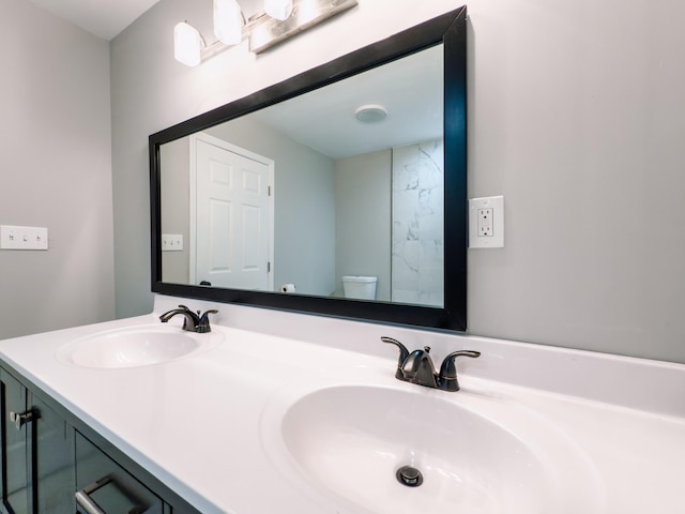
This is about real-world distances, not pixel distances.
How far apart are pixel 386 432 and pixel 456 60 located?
2.83 ft

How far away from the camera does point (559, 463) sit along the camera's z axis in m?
0.42

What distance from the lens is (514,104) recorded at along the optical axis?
65 cm

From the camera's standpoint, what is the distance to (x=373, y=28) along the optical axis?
82 cm

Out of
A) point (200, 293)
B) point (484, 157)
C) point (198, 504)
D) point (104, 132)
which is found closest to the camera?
point (198, 504)

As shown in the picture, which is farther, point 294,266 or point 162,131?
point 162,131

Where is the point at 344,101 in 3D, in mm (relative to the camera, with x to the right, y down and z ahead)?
(5, -492, 917)

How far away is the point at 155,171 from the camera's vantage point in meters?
1.41

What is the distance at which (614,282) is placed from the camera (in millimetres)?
570

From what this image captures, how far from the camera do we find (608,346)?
0.57m

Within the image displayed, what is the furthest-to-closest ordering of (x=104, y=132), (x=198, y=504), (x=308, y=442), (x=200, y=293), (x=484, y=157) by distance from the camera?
(x=104, y=132), (x=200, y=293), (x=484, y=157), (x=308, y=442), (x=198, y=504)

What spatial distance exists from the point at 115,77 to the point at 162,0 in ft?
1.80

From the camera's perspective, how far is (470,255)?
2.29 feet

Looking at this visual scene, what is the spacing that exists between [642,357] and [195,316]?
4.14ft

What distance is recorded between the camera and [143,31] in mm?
1480

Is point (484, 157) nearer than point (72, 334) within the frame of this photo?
Yes

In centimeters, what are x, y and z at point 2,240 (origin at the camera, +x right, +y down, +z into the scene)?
(-155, -8, 132)

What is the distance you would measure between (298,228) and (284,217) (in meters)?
0.08

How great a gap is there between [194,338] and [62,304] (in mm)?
1063

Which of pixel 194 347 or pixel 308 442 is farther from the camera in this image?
pixel 194 347

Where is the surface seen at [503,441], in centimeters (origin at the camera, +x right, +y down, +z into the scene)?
(28, 32, 50)

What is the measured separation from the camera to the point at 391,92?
0.83 m

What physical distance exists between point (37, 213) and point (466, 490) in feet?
6.70
